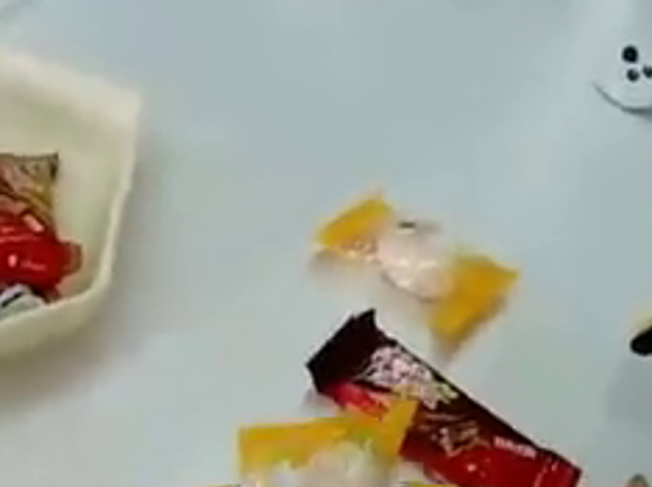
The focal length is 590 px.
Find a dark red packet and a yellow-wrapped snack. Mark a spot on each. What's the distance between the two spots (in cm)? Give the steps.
Dark red packet: pixel (466, 446), depth ≈ 14.2 cm
Yellow-wrapped snack: pixel (461, 285), depth ≈ 19.0 cm
Gap across the image ≈ 3.8 cm
Depth gap = 19.0 - 14.2 = 4.8 cm
Total distance = sqrt(gap across the image^2 + depth gap^2) = sqrt(3.8^2 + 4.8^2) = 6.1 cm
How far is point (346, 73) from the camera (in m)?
0.315
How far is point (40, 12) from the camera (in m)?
0.344
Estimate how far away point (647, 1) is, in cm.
60.4
